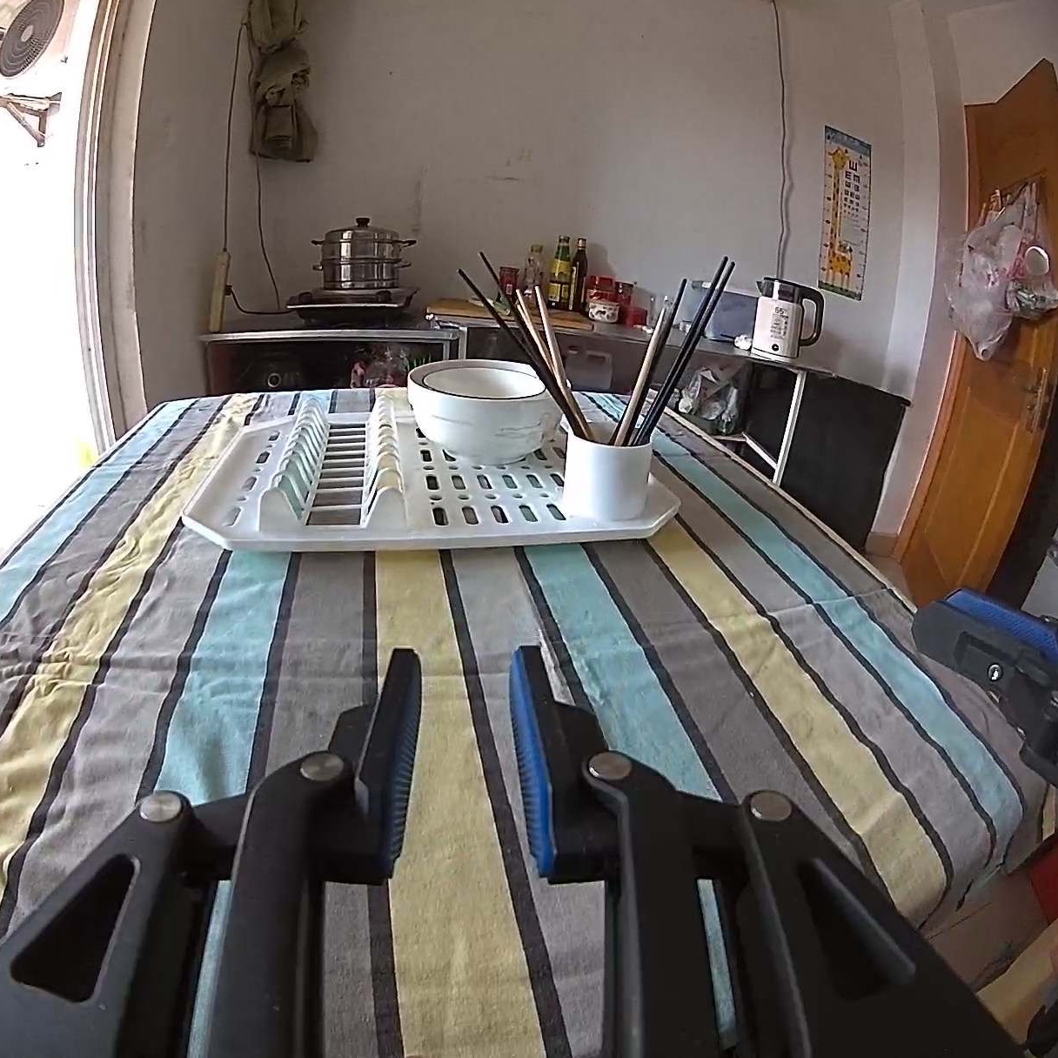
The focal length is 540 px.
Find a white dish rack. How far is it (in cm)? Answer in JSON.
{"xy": [318, 478], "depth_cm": 45.3}
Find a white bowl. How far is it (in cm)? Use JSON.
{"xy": [486, 411], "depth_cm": 43.9}
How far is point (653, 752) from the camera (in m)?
0.224
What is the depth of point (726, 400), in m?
1.636
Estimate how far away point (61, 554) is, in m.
0.334
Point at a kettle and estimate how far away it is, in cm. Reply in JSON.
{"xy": [781, 297], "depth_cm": 121.5}
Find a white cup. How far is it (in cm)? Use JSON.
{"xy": [607, 478], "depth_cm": 38.8}
